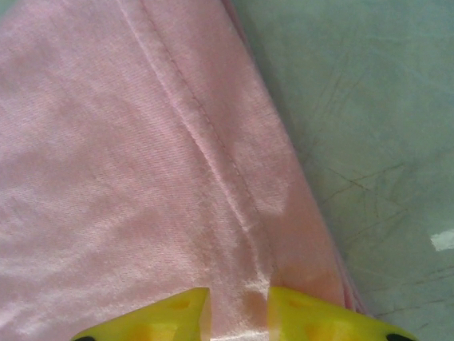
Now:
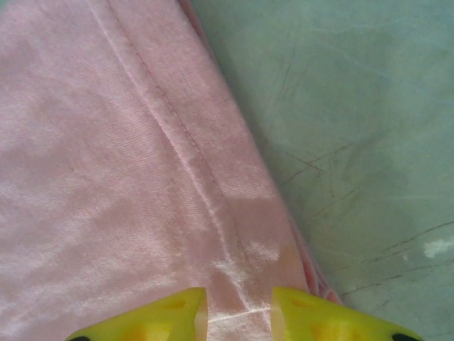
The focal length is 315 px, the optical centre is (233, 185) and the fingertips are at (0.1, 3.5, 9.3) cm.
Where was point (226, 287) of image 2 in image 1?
[258, 306]
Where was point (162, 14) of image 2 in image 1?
[204, 18]
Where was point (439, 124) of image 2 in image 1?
out of view
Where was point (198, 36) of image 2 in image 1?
[243, 44]
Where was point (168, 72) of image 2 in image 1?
[207, 82]
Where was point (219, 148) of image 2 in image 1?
[258, 164]
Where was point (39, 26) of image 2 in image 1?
[60, 23]
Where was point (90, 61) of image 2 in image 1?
[117, 64]
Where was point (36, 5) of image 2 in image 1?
[57, 0]
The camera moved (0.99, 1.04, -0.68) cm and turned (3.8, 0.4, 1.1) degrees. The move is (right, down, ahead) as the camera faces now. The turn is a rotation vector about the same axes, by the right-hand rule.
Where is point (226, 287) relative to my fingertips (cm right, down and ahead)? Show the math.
Match in image 1: (258, 306)
Lens distortion: small
Corrected for the turn = (258, 306) rotated by (-3.8, -0.4, -1.1) degrees = (259, 330)
Shift in y = 330 - 287 = 43 px
Pixels from centre = 330 - 185 = 145 px
Depth = (focal length · move down - pixels from centre · move ahead) / shift = (315 · 1.04 - 145 · (-0.68)) / 43 = (327.6 - (-98.6)) / 43 = 426.2 / 43 = 9.9 cm
Right of the camera = (x - centre x) · depth / focal length = (226 - 233) · 9.9 / 315 = -0.2 cm
Down from the camera = (y - centre y) · depth / focal length = (287 - 185) · 9.9 / 315 = 3.2 cm
From the fingertips = (right, down, depth) - fingertips = (-0.2, 3.2, 9.9) - (0.1, 3.5, 9.3) = (-0.3, -0.3, 0.6) cm
If I closed now, would that point be between the fingertips? maybe
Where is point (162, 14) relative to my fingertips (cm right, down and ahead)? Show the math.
Match in image 1: (204, 18)
Lens distortion: small
Corrected for the turn = (204, 18) rotated by (-3.8, -0.4, -1.1) degrees = (200, 44)
Shift in x = 200 - 162 = 38 px
Pixels from centre = 200 - 233 = -33 px
Depth = (focal length · move right - pixels from centre · move ahead) / shift = (315 · 0.99 - (-33) · (-0.68)) / 38 = (311.85 - 22.44) / 38 = 289.41 / 38 = 7.6 cm
Right of the camera = (x - centre x) · depth / focal length = (162 - 233) · 7.6 / 315 = -1.7 cm
Down from the camera = (y - centre y) · depth / focal length = (14 - 185) · 7.6 / 315 = -4.1 cm
From the fingertips = (right, down, depth) - fingertips = (-1.7, -4.1, 7.6) - (0.1, 3.5, 9.3) = (-1.8, -7.6, -1.7) cm
If I closed now, would that point be between the fingertips? no
